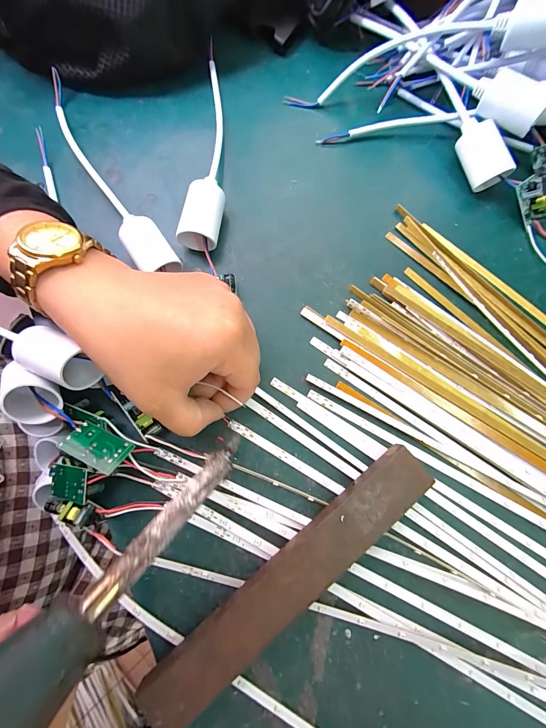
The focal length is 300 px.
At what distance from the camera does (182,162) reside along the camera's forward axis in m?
0.249

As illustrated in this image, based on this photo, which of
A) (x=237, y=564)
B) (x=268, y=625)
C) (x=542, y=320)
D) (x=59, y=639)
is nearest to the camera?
(x=59, y=639)

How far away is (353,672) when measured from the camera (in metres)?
0.181

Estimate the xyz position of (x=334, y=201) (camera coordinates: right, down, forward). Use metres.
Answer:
(0.051, -0.135, 0.248)

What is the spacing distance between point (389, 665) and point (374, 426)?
0.143m

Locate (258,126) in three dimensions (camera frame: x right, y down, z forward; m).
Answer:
(-0.013, -0.210, 0.263)

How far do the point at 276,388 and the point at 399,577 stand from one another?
0.478ft

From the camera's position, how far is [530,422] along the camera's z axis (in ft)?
0.680

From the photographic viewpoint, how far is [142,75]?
0.254 m

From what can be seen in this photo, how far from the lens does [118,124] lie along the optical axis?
0.838 feet

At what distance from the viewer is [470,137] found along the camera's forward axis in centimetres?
24.1

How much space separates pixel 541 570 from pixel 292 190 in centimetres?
32.9

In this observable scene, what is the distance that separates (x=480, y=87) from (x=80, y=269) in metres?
0.318

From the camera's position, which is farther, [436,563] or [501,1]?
[501,1]

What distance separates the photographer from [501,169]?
23.2cm

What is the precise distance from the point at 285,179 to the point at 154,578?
0.311 m

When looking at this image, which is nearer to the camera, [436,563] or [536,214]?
[436,563]

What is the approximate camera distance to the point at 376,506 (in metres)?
0.181

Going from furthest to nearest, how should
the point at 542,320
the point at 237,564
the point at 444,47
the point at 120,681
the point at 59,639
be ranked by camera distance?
1. the point at 120,681
2. the point at 444,47
3. the point at 542,320
4. the point at 237,564
5. the point at 59,639

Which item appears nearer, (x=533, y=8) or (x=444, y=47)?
(x=533, y=8)

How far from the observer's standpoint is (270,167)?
25.5 cm

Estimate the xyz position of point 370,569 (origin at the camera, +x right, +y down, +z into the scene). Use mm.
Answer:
(63, 133, 193)

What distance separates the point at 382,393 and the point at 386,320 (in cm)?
5.5
